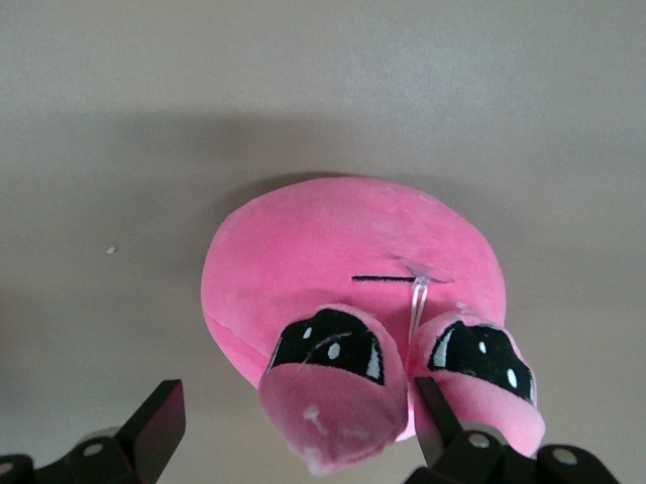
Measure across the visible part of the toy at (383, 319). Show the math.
Actual span: about 15.9 cm
Edge pixels: (213, 336), (505, 308)
Span in the image = sqrt((505 - 213)^2 + (336 - 308)^2) = 293 px
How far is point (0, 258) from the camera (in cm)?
31.4
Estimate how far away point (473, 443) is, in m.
0.103
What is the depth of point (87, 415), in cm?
36.7
